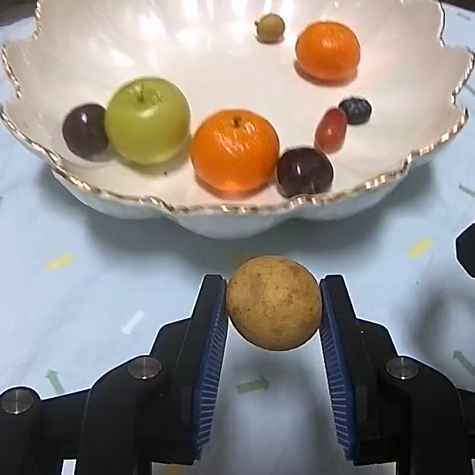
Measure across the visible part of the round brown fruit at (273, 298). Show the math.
True span ≈ 2.6 cm
Endpoints: (273, 256), (273, 350)
Span in the image = 350 − 256 = 94 px
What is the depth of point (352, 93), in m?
0.296
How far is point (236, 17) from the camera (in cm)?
33.7
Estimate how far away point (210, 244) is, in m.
0.220
